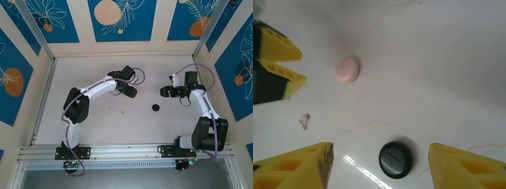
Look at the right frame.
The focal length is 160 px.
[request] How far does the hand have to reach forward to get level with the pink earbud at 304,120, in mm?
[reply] Roughly 199 mm.
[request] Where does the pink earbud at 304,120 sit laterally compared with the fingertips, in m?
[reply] 0.161 m left.
